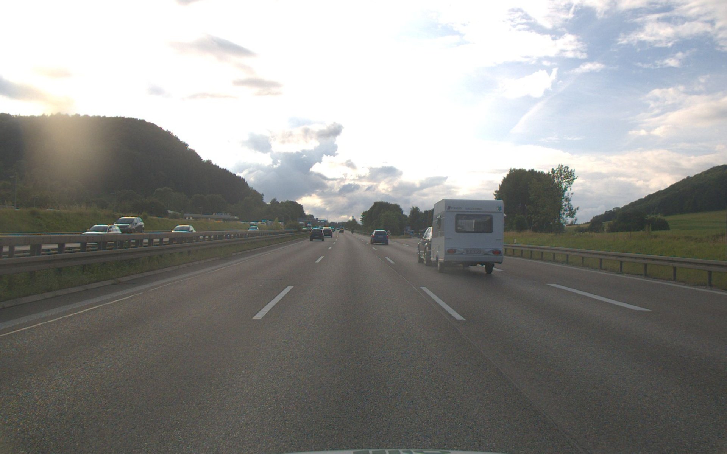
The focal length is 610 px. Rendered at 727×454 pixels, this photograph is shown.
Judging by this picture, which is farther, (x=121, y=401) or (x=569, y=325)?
(x=569, y=325)

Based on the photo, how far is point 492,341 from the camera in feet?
27.7

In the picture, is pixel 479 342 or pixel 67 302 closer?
pixel 479 342

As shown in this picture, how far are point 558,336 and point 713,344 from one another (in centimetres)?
205

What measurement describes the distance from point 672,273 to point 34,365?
22115mm

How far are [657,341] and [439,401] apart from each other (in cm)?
469

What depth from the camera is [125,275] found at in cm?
1760

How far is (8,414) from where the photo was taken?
16.4 feet

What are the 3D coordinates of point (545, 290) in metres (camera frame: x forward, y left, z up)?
(15.81, -4.56, -1.66)

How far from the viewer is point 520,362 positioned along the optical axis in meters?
7.14

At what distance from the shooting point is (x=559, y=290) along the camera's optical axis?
51.7 feet

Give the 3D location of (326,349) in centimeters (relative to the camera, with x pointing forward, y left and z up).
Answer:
(791, 55, -155)

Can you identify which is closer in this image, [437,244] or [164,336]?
[164,336]

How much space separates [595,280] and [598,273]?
334 cm

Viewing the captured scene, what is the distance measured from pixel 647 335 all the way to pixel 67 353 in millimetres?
7969

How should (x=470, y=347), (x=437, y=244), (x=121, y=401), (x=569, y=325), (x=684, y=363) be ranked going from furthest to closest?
(x=437, y=244) → (x=569, y=325) → (x=470, y=347) → (x=684, y=363) → (x=121, y=401)

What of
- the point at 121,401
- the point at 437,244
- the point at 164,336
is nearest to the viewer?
the point at 121,401

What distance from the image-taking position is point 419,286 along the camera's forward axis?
1658 cm

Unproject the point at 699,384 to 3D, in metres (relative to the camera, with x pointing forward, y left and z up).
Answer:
(6.15, -3.32, -1.54)

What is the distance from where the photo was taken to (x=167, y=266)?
21718 mm

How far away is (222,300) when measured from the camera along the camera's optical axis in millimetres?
12873

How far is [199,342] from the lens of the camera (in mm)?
8225

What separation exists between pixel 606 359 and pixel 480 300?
6046mm
